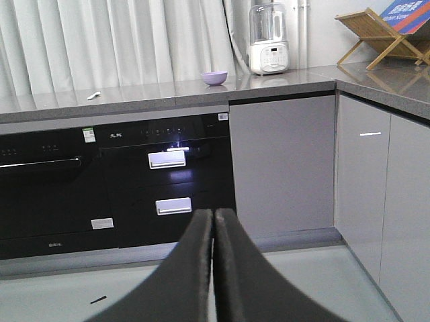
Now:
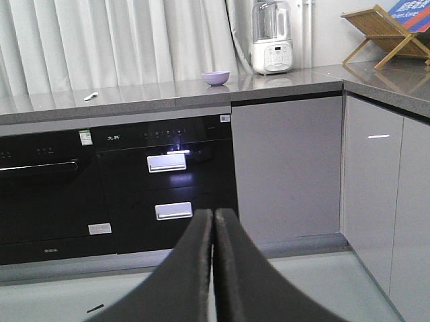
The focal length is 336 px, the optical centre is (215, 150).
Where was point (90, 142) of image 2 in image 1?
[93, 139]
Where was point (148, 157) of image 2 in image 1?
[149, 154]
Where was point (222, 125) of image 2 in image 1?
[220, 123]
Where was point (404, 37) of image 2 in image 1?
[394, 38]
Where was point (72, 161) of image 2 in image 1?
[76, 158]
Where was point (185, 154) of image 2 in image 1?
[185, 151]
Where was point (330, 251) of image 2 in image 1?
[325, 246]
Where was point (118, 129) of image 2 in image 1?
[120, 127]
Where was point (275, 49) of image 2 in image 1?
[272, 50]
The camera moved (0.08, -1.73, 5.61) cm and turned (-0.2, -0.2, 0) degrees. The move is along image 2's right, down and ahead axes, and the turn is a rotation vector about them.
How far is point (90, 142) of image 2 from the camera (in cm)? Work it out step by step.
Match in image 1: (93, 139)
Lens distortion: small
With the camera's turn undone = (93, 139) rotated by (0.2, 0.2, 0) degrees = (94, 138)
Disparity in x = 94 - 90 = 4 px, too small to triangulate
Estimated depth ~ 143.5 cm
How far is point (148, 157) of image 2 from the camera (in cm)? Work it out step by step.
Match in image 1: (149, 154)
Lens distortion: small
With the camera's turn undone = (149, 154) rotated by (0.2, 0.2, 0) degrees = (150, 153)
Disparity in y = 153 - 157 = -4 px, too small to triangulate
Estimated depth ~ 142.9 cm
